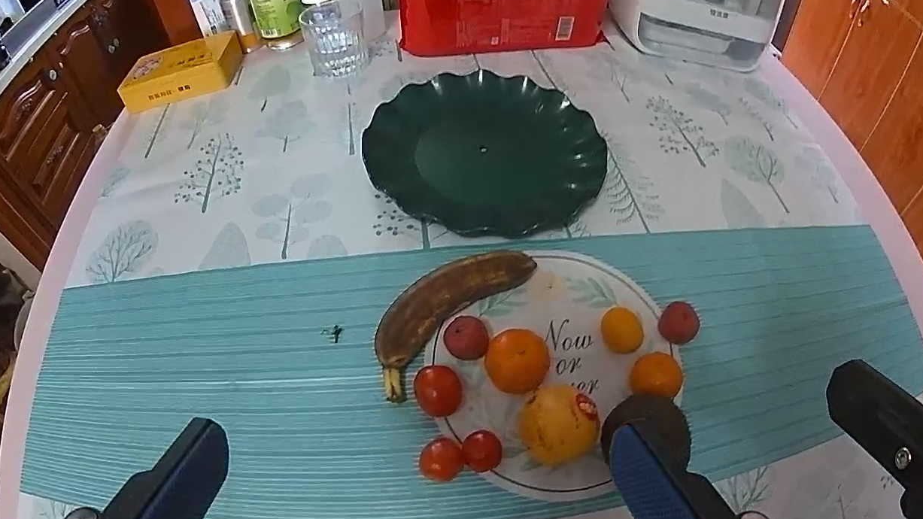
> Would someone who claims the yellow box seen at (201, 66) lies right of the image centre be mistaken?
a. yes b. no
a
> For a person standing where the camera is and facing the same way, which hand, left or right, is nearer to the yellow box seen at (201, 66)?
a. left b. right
a
